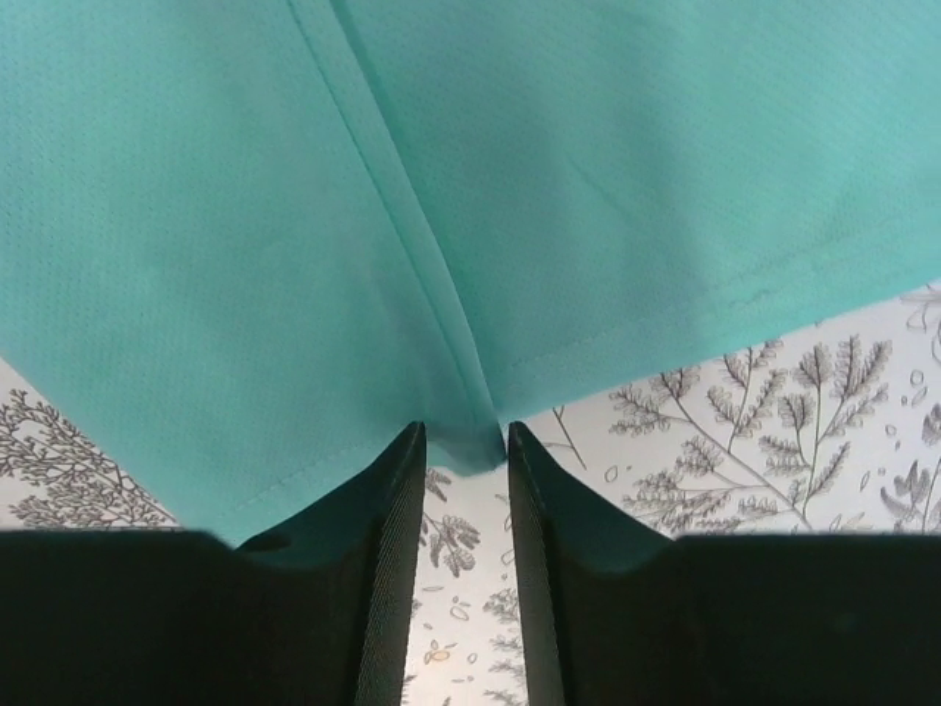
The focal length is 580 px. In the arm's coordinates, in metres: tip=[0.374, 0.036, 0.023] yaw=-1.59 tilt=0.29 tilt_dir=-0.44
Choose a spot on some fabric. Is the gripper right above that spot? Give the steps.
Fabric: pixel (305, 227)
Where the gripper would land: (462, 412)
Offset right in the image ≈ -0.034 m
Offset up in the image ≈ 0.051 m
Image right, in the arm's axes = (cos(yaw), sin(yaw)) = (cos(-1.59), sin(-1.59)) = (-0.019, -1.000)
Image up, in the arm's axes = (-sin(yaw), cos(yaw)) = (1.000, -0.019)
Move = offset right · image right + offset up · image up = -0.034 · (-0.019, -1.000) + 0.051 · (1.000, -0.019) = (0.052, 0.033) m
New position = tip + move = (0.374, 0.036) + (0.052, 0.033) = (0.426, 0.069) m
Distance to move = √(0.052² + 0.033²) = 0.062 m
Lined up (within 0.02 m)? 0.062 ≥ 0.02, so no
